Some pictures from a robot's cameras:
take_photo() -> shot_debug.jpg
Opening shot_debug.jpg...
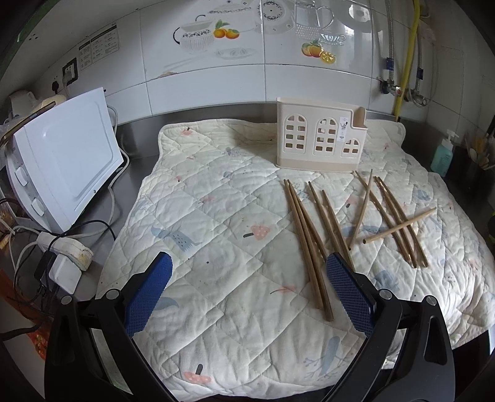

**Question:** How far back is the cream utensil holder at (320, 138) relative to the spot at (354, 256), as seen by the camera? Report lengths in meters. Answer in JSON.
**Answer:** {"answer_m": 0.126}

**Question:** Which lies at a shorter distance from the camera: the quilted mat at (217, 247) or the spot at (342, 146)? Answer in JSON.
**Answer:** {"answer": "quilted mat at (217, 247)"}

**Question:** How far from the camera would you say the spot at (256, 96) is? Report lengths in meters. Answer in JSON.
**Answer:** {"answer_m": 0.463}

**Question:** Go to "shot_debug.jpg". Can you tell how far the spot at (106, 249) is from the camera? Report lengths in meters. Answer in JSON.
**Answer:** {"answer_m": 0.256}

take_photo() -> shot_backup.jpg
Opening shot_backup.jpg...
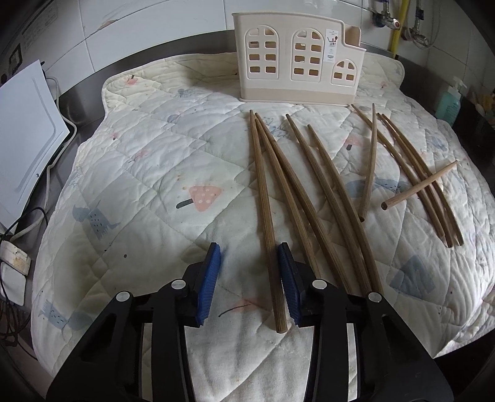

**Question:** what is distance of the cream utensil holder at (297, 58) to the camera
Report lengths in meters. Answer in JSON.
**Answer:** {"answer_m": 0.203}

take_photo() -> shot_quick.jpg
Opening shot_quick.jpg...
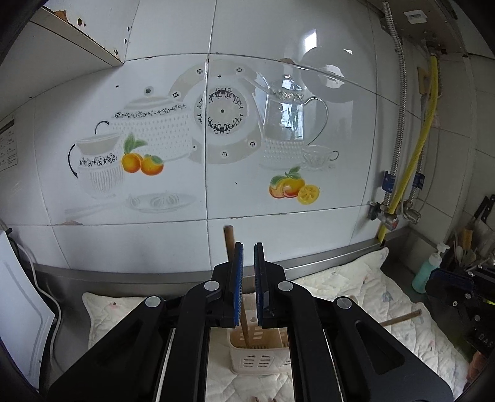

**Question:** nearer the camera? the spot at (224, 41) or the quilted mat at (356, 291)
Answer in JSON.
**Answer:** {"answer": "spot at (224, 41)"}

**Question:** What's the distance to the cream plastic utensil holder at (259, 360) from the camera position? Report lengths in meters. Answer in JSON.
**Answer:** {"answer_m": 0.195}

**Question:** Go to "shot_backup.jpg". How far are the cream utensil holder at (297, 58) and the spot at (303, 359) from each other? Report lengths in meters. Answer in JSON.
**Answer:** {"answer_m": 0.316}

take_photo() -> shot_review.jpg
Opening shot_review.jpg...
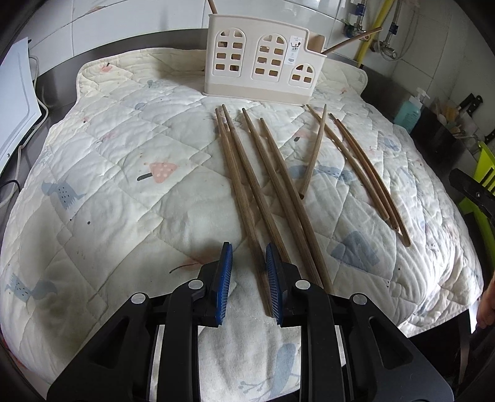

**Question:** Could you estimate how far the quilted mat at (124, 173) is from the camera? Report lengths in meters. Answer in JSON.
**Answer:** {"answer_m": 0.154}

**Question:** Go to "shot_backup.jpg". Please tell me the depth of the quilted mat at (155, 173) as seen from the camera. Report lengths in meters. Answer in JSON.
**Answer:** {"answer_m": 0.178}

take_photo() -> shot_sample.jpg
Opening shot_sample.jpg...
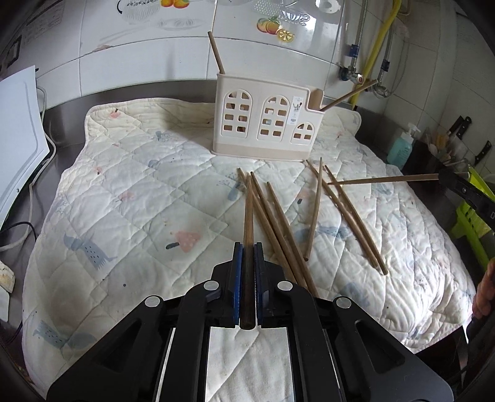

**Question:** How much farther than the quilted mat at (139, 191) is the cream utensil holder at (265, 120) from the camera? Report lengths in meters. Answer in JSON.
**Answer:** {"answer_m": 0.061}

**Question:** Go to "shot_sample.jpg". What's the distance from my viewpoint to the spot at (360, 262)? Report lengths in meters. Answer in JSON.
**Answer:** {"answer_m": 0.202}

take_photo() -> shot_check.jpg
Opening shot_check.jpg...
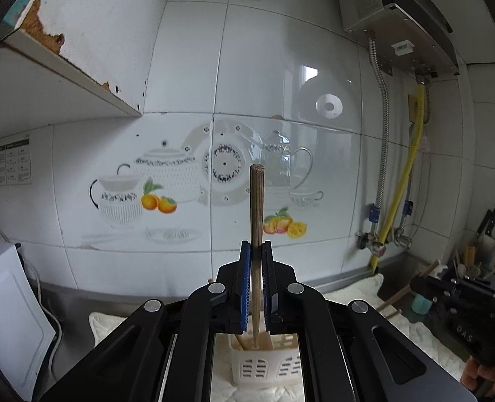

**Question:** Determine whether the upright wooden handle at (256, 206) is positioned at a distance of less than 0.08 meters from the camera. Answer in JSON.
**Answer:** {"answer": false}

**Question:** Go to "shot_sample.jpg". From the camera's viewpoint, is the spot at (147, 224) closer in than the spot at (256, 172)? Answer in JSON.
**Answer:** {"answer": true}

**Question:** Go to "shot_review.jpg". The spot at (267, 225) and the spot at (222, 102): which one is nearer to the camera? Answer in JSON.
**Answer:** {"answer": "spot at (267, 225)"}

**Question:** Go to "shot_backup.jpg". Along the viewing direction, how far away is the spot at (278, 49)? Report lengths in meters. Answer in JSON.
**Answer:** {"answer_m": 0.194}

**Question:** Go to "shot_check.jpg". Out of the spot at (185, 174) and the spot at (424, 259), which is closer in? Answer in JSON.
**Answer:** {"answer": "spot at (185, 174)"}

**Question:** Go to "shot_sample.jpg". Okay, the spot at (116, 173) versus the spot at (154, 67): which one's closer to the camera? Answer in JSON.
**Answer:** {"answer": "spot at (116, 173)"}

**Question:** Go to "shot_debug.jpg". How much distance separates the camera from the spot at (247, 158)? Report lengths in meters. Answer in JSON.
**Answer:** {"answer_m": 0.444}

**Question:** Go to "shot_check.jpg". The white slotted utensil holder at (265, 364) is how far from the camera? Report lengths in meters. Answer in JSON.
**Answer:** {"answer_m": 0.251}

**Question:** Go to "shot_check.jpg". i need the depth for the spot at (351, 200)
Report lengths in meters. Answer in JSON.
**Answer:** {"answer_m": 0.449}

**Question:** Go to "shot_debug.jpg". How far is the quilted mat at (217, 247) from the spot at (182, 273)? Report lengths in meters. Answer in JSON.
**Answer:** {"answer_m": 0.060}

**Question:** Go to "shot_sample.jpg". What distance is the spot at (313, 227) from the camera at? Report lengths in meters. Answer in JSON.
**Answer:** {"answer_m": 0.231}

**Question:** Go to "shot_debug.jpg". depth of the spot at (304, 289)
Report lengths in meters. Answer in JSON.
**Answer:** {"answer_m": 0.196}

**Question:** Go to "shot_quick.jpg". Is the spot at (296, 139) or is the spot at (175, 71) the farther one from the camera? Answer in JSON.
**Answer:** {"answer": "spot at (296, 139)"}

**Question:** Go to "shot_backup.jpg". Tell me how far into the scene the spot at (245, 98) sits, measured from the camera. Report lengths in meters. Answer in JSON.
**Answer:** {"answer_m": 0.266}

